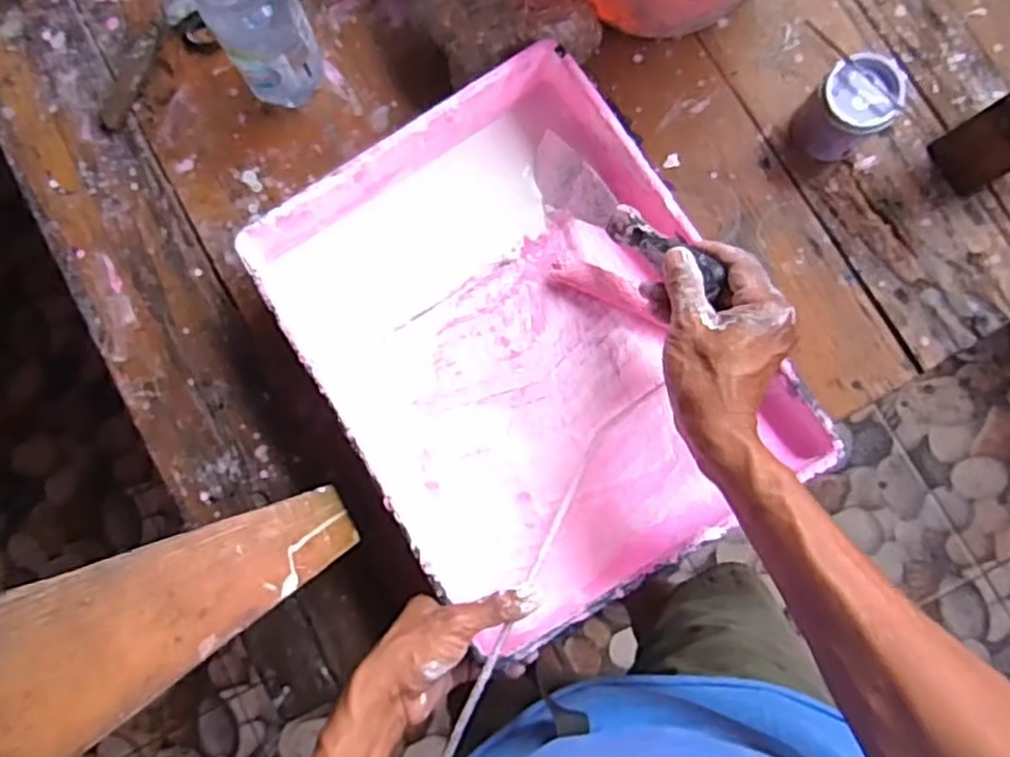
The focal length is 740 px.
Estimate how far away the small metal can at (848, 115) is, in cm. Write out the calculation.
Opposite edges: (893, 58), (808, 161)
True size ~ 10.0 cm
Apparent size = sqrt((893 - 808)**2 + (161 - 58)**2) = 134 px
Distance = focal length * true size / apparent size = 740 * 10.0 / 134 = 55.2 cm
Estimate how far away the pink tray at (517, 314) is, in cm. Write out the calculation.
Opposite edges: (398, 130), (670, 567)
True size ~ 37.8 cm
Apparent size = sqrt((670 - 398)**2 + (567 - 130)**2) = 515 px
Distance = focal length * true size / apparent size = 740 * 37.8 / 515 = 54.3 cm
